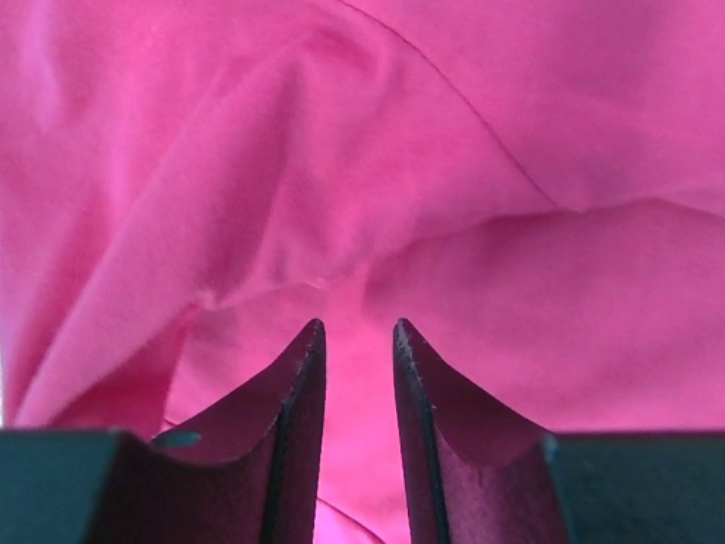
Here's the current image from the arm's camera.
### what is distance of the surface at (28, 281) to the camera
(Unit: meters) Tell me briefly.
It's roughly 0.185 m from the lens.

### Estimate the distance between the camera and the surface at (333, 32). (Unit: meters) Tell me briefly.
Close to 0.134 m.

### Please identify which of the surface at (496, 440) and the surface at (429, 389) is nearest the camera. Tell me briefly.
The closer one is the surface at (496, 440).

### Has the surface at (272, 448) got more than 0.1 m of space between it and the camera? Answer yes or no.
no

### Can you measure the surface at (28, 281) to the surface at (333, 32) (meters)? Tell me briefly.
Around 0.130 m.

### What's the 3D distance the surface at (272, 448) to the surface at (369, 331) (meters)? Tell me briefly.
~0.096 m

### Depth of the surface at (358, 414) from the viewer (meters)? Tell me briefly.
Around 0.185 m.

### In this picture, how far from the camera is the surface at (369, 331) (meters)? Tell me briefly.
It's 0.170 m away.

